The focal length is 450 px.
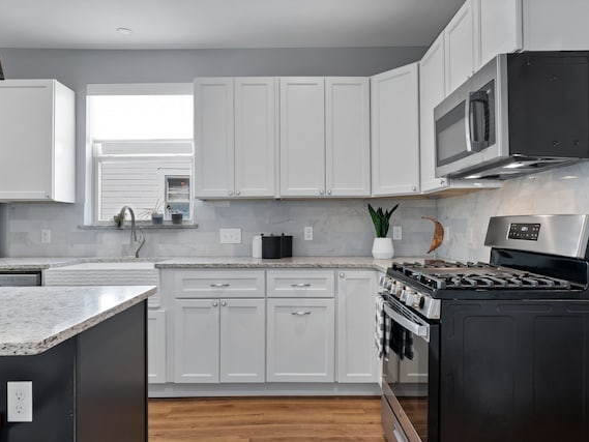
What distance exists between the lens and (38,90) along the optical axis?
132 inches

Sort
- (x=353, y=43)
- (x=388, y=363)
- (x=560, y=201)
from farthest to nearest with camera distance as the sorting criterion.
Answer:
(x=353, y=43)
(x=388, y=363)
(x=560, y=201)

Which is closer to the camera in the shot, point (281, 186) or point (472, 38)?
point (472, 38)

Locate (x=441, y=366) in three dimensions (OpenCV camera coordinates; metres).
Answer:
(0.54, 0.54, 1.65)

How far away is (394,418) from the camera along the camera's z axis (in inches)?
87.2

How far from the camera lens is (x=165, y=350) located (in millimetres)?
3040

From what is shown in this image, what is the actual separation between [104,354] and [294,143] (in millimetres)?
2242

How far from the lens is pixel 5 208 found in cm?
371

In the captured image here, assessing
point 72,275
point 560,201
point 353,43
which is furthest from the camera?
point 353,43

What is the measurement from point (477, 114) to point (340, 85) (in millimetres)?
1674

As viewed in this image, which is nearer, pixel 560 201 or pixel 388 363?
pixel 560 201

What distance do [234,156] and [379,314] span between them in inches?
66.0

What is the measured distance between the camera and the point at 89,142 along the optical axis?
3.72 meters

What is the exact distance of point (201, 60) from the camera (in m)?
3.72

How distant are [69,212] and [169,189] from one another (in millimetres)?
826

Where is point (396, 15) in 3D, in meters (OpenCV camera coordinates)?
(0.72, -1.45, 3.15)

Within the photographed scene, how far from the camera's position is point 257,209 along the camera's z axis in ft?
12.1

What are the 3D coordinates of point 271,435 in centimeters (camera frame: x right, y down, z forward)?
(-13, 121, 252)

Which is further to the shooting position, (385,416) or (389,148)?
(389,148)

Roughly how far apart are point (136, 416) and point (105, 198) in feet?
8.04

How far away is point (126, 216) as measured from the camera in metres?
3.76

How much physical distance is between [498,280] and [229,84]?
7.91 ft

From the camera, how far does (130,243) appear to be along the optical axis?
3682 mm
